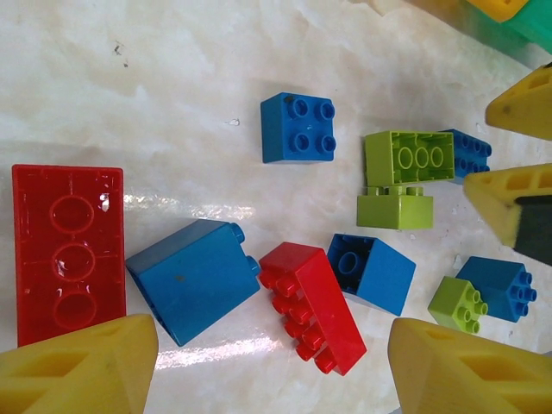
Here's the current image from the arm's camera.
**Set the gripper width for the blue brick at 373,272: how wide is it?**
about 3.2 centimetres

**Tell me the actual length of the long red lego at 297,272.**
about 7.0 centimetres

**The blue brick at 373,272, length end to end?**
about 4.9 centimetres

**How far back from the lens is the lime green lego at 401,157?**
about 20.9 centimetres

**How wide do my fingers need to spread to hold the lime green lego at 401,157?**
about 3.1 centimetres

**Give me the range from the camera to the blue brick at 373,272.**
about 17.5 centimetres

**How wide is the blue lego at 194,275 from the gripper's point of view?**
about 3.9 centimetres

